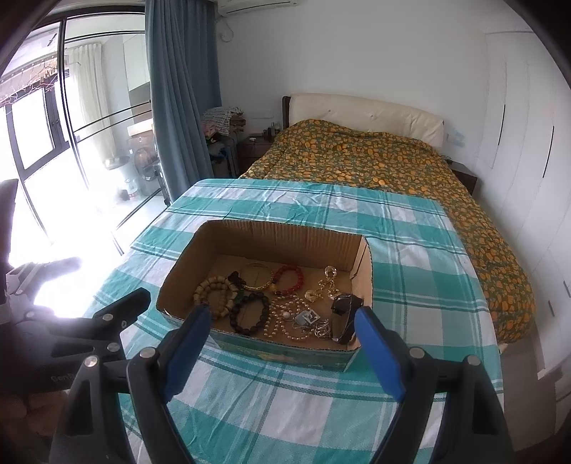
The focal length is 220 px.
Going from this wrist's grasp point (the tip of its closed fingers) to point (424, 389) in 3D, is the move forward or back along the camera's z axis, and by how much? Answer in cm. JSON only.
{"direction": "back", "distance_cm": 7.4}

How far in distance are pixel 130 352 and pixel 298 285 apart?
329 millimetres

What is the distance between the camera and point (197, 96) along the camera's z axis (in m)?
1.79

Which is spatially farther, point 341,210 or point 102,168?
point 102,168

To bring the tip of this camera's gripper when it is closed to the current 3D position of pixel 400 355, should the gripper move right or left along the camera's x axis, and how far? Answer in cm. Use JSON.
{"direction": "right", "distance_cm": 5.0}

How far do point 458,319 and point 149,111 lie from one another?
2.38 meters

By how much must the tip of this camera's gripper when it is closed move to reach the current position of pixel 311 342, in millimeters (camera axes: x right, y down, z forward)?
(43, 105, 171)

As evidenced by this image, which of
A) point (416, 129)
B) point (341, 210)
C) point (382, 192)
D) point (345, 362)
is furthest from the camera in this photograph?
point (416, 129)

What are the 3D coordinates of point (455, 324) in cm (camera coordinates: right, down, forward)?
(31.6, 14.0, 28.6)

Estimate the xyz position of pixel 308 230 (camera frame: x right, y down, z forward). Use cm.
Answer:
(4.6, -2.8, 36.1)

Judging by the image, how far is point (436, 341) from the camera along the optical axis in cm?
27.2

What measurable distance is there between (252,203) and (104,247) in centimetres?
174.1

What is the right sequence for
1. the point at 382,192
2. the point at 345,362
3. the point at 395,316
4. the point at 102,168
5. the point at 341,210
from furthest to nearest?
the point at 102,168
the point at 382,192
the point at 341,210
the point at 395,316
the point at 345,362

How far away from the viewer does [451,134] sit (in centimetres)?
163.1

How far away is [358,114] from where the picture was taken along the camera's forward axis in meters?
1.76

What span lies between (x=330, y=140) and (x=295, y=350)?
192.0 cm

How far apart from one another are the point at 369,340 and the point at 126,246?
2.06 m

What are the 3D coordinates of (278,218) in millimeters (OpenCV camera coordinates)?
(-7, -72, 546)

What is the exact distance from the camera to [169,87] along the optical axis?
1202 millimetres

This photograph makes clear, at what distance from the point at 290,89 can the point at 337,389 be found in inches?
98.26

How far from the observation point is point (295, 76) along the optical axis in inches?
70.23

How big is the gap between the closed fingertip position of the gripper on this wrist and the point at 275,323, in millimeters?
216

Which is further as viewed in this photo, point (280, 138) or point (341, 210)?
point (280, 138)

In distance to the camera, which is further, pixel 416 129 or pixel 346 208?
pixel 416 129

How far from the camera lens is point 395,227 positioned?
0.50m

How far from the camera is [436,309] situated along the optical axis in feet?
1.04

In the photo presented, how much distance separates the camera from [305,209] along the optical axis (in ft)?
1.87
